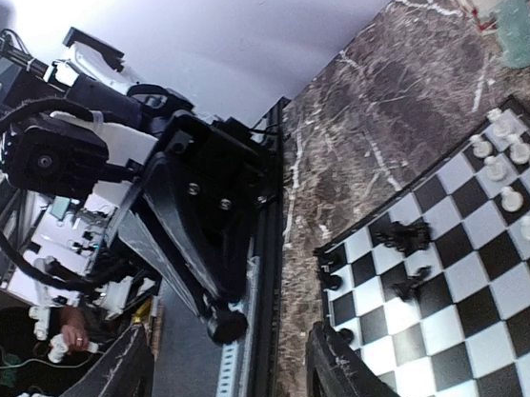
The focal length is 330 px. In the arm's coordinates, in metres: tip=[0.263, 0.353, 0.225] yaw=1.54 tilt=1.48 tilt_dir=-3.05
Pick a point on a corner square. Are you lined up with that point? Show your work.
Corner square: at (430, 192)
Where the gripper would land if it went straight down: (459, 381)
Gap right in the picture ≈ 0.051 m (measured parallel to the ground, though from here the point appears left of the landing spot)
Gap up in the picture ≈ 0.167 m
Picture right, in the arm's axes = (cos(yaw), sin(yaw)) = (cos(1.54), sin(1.54)) = (0.031, 1.000)
Picture up, in the arm's axes = (-sin(yaw), cos(yaw)) = (-1.000, 0.031)
Move = gap right · picture right + gap up · picture up = 0.051 · (0.031, 1.000) + 0.167 · (-1.000, 0.031) = (-0.165, 0.056) m
Target = tip + move = (0.263, 0.353) + (-0.165, 0.056) = (0.098, 0.409) m
Length of the move = √((-0.165)² + 0.056²) = 0.174 m
Lined up (within 0.02 m)? 0.174 ≥ 0.02, so no
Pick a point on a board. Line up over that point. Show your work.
Board: at (463, 342)
Where the gripper would land if it went straight down: (459, 381)
Gap right in the picture ≈ 0.013 m
Gap up in the picture ≈ 0.026 m
Picture right, in the arm's axes = (cos(yaw), sin(yaw)) = (cos(1.54), sin(1.54)) = (0.031, 1.000)
Picture up, in the arm's axes = (-sin(yaw), cos(yaw)) = (-1.000, 0.031)
Move = gap right · picture right + gap up · picture up = 0.013 · (0.031, 1.000) + 0.026 · (-1.000, 0.031) = (-0.026, 0.014) m
Target = tip + move = (0.263, 0.353) + (-0.026, 0.014) = (0.237, 0.367) m
Length of the move = √((-0.026)² + 0.014²) = 0.030 m
Lined up before moving (within 0.02 m)? 0.030 ≥ 0.02, so no
